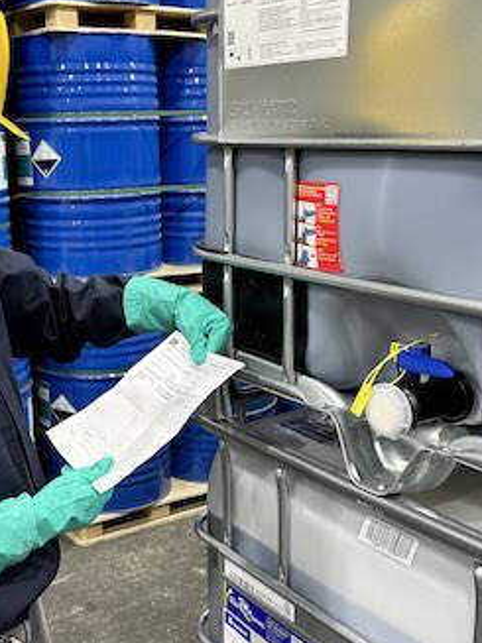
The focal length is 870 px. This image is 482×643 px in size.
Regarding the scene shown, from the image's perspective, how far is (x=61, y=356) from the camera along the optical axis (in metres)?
2.16

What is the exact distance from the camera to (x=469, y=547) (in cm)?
115

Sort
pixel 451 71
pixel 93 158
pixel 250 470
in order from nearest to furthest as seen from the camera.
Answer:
pixel 451 71
pixel 250 470
pixel 93 158

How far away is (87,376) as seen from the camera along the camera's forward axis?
397 centimetres

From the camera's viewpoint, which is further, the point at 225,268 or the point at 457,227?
the point at 225,268

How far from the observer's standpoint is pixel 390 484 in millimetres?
1266

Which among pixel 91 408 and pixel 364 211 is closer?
pixel 364 211

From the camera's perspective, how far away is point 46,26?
3.68m

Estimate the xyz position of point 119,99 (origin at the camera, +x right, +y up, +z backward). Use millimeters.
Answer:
(-531, 961, -3778)

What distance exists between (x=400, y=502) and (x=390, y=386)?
18 cm

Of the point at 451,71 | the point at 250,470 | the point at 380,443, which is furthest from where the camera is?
the point at 250,470

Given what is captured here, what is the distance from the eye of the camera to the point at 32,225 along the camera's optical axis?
3.92 meters

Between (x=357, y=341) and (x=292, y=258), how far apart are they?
165mm

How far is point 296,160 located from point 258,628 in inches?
33.5

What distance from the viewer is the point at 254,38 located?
1.38 meters

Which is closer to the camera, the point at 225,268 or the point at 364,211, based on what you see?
the point at 364,211

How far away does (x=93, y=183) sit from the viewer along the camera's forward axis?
149 inches

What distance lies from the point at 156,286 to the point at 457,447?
3.16 ft

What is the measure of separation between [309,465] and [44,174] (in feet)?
8.94

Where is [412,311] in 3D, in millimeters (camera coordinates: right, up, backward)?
(237, 13, -1258)

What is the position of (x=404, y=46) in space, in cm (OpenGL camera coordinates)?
(20, 35, -115)

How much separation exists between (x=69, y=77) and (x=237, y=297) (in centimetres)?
244

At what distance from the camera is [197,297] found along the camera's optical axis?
70.5 inches
